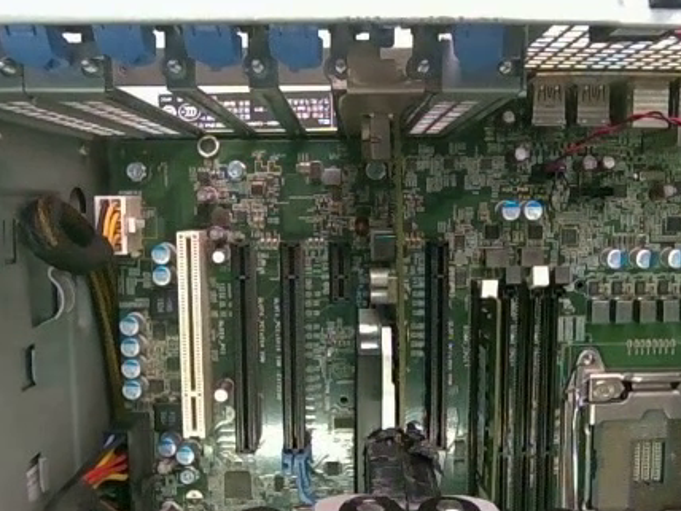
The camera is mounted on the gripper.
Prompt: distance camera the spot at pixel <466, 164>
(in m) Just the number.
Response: 0.264

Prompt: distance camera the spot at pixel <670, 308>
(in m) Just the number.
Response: 0.260

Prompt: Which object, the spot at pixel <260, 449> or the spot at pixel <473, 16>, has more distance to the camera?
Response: spot at pixel <260, 449>

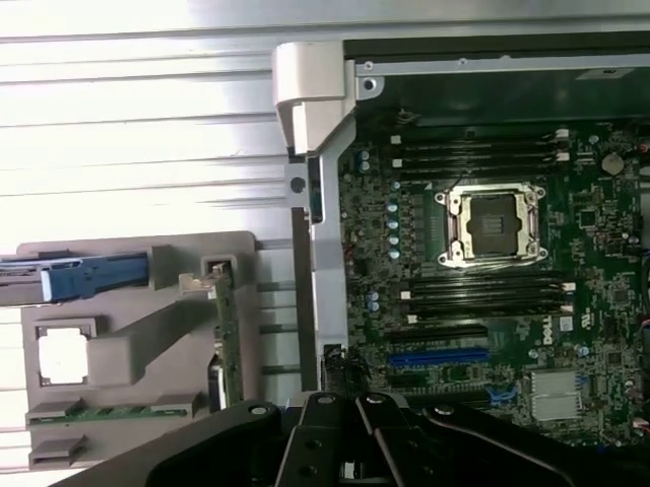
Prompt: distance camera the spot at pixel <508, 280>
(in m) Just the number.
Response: 0.362

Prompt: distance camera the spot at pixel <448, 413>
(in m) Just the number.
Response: 0.101

